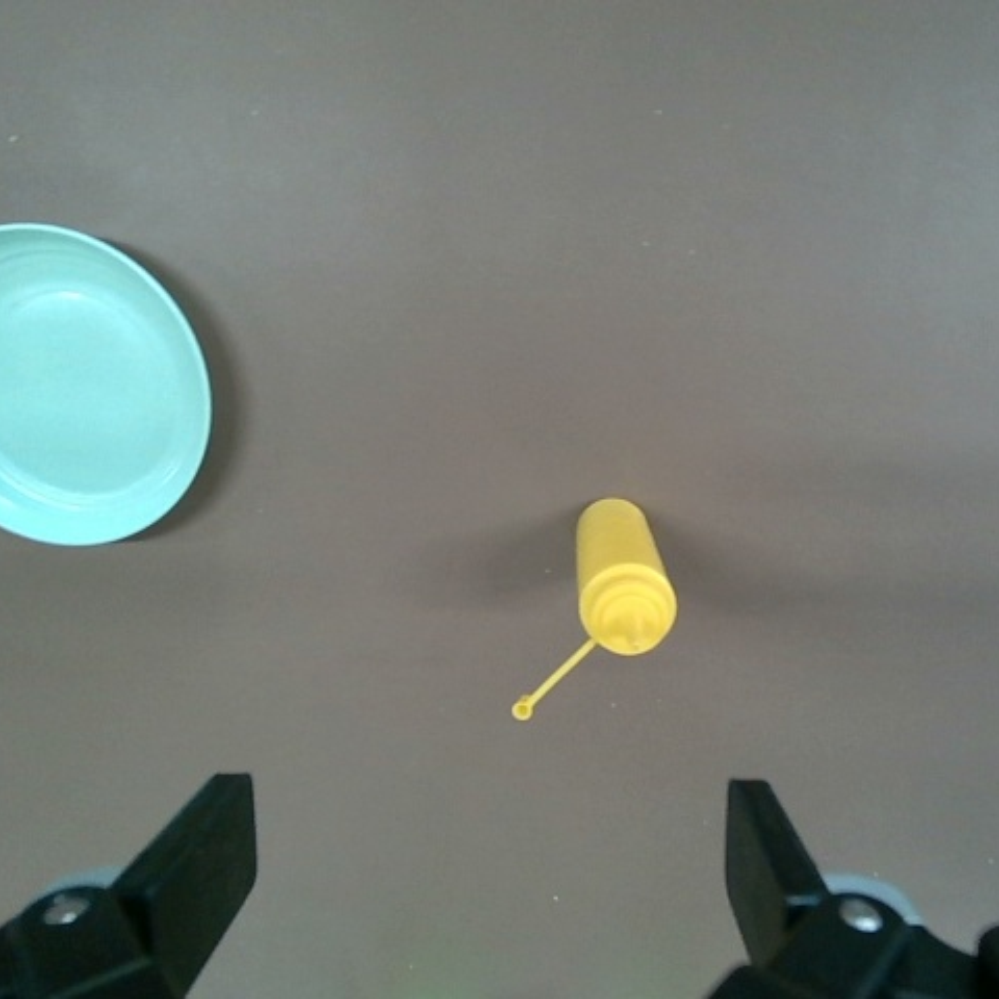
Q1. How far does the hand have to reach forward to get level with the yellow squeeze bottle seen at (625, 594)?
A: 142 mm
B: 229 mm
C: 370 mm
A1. B

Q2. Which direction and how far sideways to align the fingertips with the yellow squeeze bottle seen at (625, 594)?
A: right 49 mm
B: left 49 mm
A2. A

